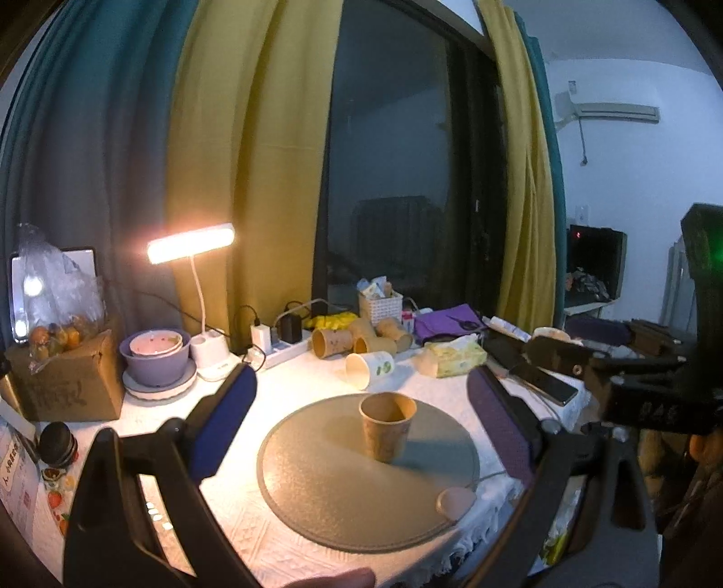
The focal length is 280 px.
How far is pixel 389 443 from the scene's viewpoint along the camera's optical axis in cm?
31.6

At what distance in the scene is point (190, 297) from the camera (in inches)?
20.51

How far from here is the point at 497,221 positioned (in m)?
1.17

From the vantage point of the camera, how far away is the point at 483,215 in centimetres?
120.3

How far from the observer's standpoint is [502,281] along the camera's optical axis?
117.7 centimetres

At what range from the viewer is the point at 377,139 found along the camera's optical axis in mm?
885

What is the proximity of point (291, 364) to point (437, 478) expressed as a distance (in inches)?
16.56

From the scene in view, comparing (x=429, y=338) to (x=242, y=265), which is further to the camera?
(x=429, y=338)

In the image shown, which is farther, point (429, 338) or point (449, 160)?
point (449, 160)

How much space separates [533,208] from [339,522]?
4.416ft

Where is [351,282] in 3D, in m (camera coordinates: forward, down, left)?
(0.918, -0.035, 0.026)

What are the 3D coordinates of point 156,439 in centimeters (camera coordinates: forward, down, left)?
(6.3, 4.8, 6.6)

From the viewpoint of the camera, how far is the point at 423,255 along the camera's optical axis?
1.19 m

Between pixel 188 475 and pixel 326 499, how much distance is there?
0.29 meters

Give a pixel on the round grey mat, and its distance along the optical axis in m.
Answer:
[316,489], 0.281 m

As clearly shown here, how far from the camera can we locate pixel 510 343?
0.63 metres

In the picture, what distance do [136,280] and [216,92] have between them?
43.4 centimetres

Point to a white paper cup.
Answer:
(370,369)

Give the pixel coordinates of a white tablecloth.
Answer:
(280, 557)

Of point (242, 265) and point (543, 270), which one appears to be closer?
point (242, 265)
